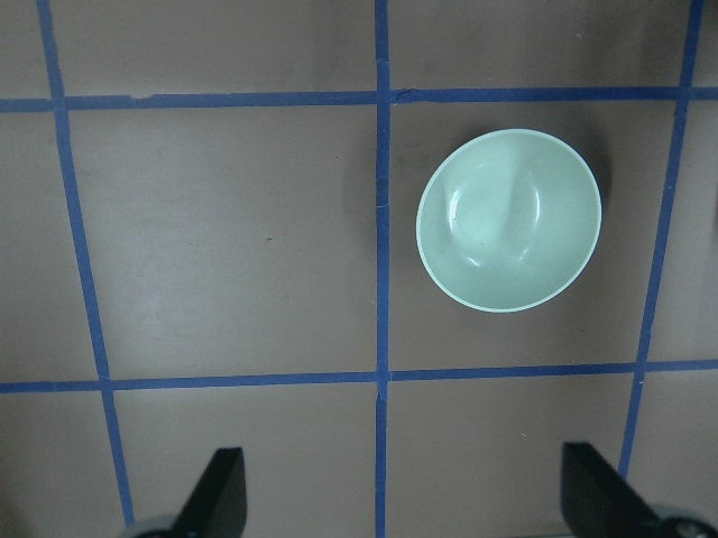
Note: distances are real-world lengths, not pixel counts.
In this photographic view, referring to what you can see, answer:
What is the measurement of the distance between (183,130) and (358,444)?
0.318 metres

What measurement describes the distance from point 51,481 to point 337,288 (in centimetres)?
33.5

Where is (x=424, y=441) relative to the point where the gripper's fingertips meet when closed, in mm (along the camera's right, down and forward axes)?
(48, 106, 336)

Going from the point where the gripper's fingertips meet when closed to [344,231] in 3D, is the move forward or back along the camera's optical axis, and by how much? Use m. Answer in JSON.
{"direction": "forward", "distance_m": 0.271}

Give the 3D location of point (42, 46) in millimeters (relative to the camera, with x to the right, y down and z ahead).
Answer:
(-234, -163, 380)

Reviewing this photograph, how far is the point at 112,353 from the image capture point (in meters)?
0.456

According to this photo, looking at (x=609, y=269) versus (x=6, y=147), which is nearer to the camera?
(x=6, y=147)

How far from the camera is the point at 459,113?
0.407 m

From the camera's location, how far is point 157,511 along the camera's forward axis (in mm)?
509

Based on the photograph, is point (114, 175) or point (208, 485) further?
point (114, 175)

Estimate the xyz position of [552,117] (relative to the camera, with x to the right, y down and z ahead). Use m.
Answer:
(0.151, -0.120, 0.411)

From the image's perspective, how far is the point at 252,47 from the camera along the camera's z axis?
15.22 inches

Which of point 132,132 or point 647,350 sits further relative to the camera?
point 647,350

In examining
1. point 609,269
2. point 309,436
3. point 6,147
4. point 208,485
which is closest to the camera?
point 208,485

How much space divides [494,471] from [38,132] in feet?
1.627

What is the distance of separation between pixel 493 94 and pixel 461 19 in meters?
0.060

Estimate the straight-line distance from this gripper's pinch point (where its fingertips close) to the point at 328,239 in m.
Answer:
0.288

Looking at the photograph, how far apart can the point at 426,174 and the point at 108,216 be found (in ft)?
0.848

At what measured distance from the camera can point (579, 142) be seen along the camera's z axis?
0.418 m

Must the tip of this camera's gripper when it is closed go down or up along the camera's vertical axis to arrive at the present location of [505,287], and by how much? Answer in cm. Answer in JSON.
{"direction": "up", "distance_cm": 4.3}

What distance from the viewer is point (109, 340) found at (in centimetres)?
45.2

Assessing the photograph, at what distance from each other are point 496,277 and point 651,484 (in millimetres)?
296

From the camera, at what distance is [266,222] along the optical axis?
426 mm

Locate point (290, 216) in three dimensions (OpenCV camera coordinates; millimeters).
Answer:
(-58, -43, 426)

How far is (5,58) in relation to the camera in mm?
381

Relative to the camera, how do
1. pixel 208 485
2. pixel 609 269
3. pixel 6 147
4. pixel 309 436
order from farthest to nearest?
1. pixel 309 436
2. pixel 609 269
3. pixel 6 147
4. pixel 208 485

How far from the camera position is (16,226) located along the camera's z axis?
0.419 metres
